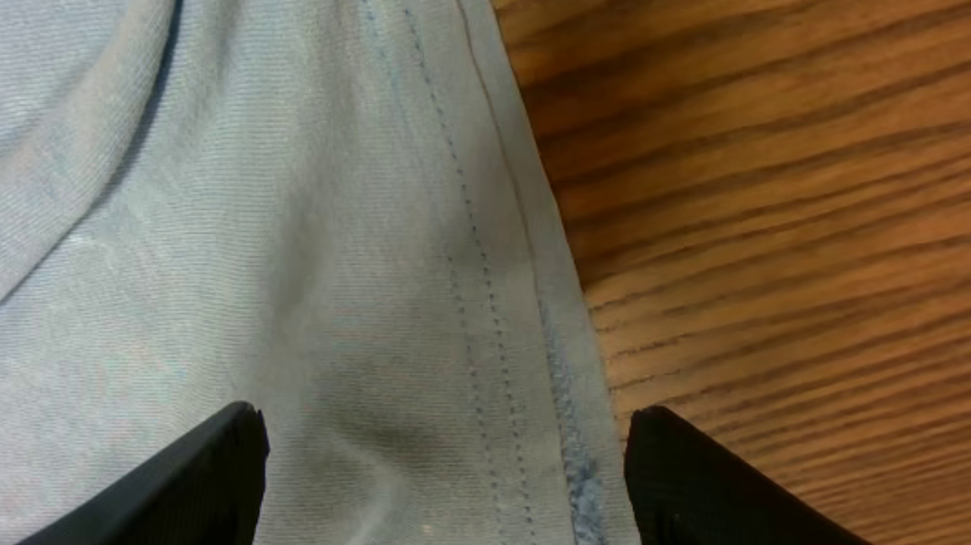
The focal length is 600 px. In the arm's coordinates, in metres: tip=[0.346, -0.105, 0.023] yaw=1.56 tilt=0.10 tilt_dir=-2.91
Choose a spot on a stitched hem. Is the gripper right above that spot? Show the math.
Stitched hem: pixel (490, 297)
Going straight down, the gripper lands at: (448, 337)
Gap right in the picture ≈ 0.009 m
Gap up in the picture ≈ 0.009 m
Picture right, in the arm's axes = (cos(yaw), sin(yaw)) = (cos(1.56), sin(1.56)) = (0.011, 1.000)
Picture up, in the arm's axes = (-sin(yaw), cos(yaw)) = (-1.000, 0.011)
Move = gap right * picture right + gap up * picture up = 0.009 * (0.011, 1.000) + 0.009 * (-1.000, 0.011) = (-0.009, 0.009) m
New position = tip + move = (0.346, -0.105) + (-0.009, 0.009) = (0.337, -0.096) m
Length of the move = sqrt((-0.009)^2 + 0.009^2) = 0.013 m
Lined up (within 0.02 m)? 0.013 < 0.02, so yes
